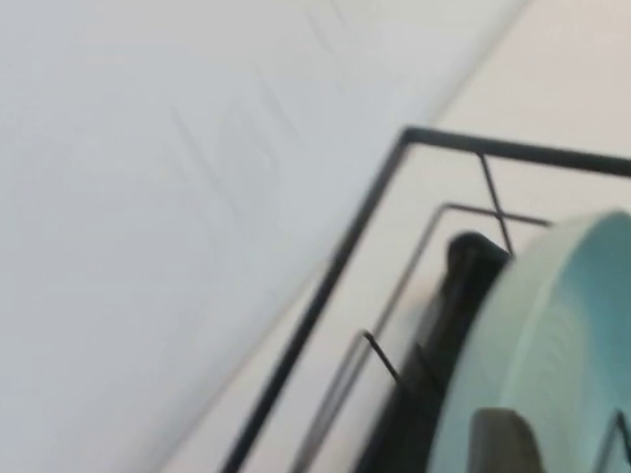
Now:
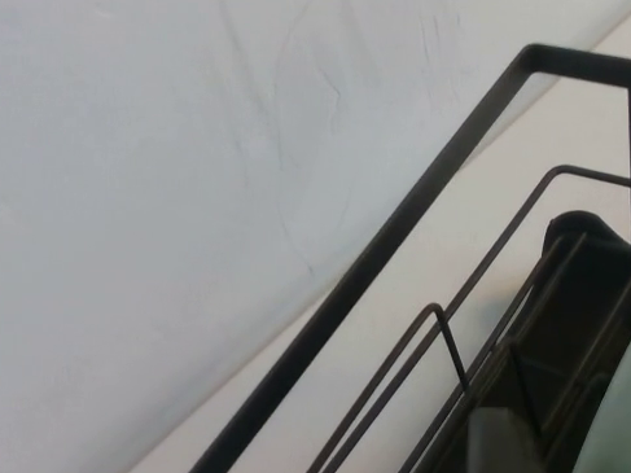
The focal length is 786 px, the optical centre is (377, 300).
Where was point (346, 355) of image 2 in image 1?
[310, 359]
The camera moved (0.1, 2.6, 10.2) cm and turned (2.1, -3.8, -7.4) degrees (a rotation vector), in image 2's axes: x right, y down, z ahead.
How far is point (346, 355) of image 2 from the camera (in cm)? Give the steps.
Same point in image 1: (310, 359)
Lens distortion: small
With the camera's turn undone = (310, 359) rotated by (-2.1, 3.8, 7.4) degrees = (353, 382)
Parallax in y = 382 - 355 = 27 px
Pixels from centre = 382 - 300 = 82 px
Depth = (focal length * move down - pixels from centre * move ahead) / parallax = (786 * 2.6 - 82 * 10.2) / 27 = (2043.6 - 836.4) / 27 = 1207.2 / 27 = 44.7 cm
